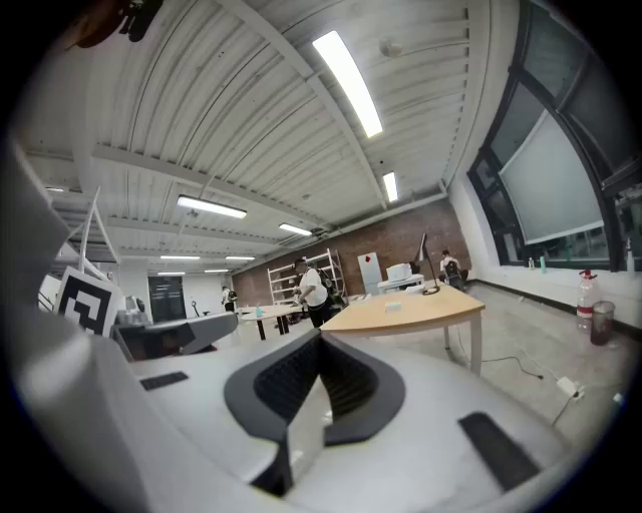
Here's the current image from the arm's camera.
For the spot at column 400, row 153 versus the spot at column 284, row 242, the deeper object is the spot at column 284, row 242.
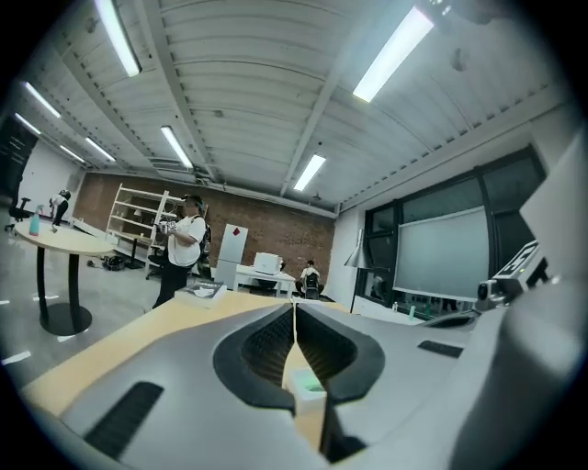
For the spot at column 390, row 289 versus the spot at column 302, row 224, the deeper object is the spot at column 302, row 224.
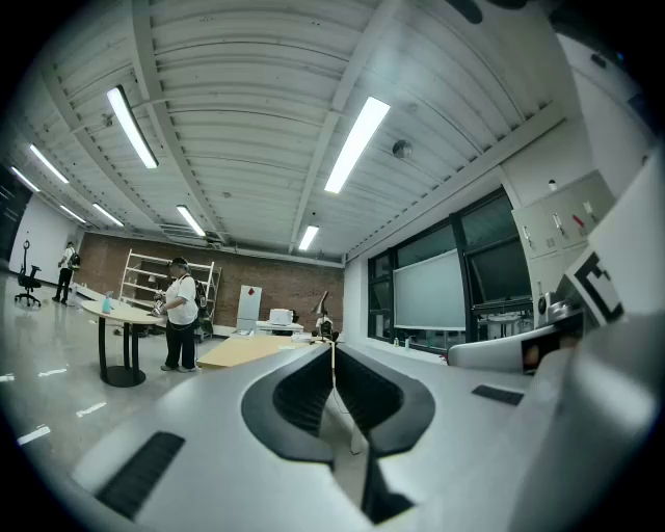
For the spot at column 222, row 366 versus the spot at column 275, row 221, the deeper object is the spot at column 275, row 221.
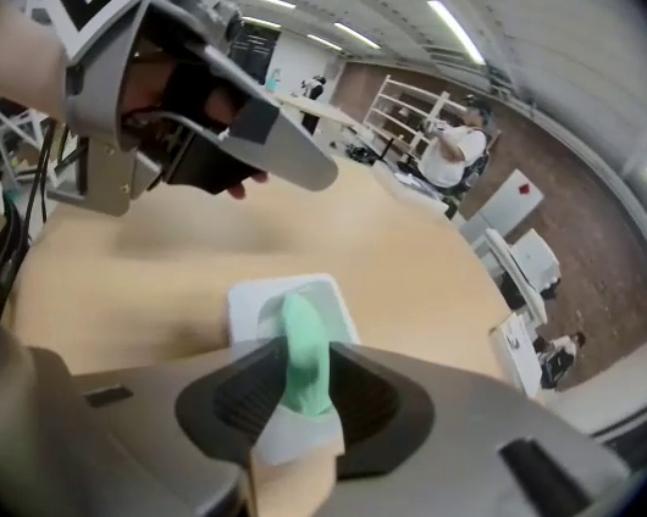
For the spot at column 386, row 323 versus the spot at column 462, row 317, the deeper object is the spot at column 462, row 317.
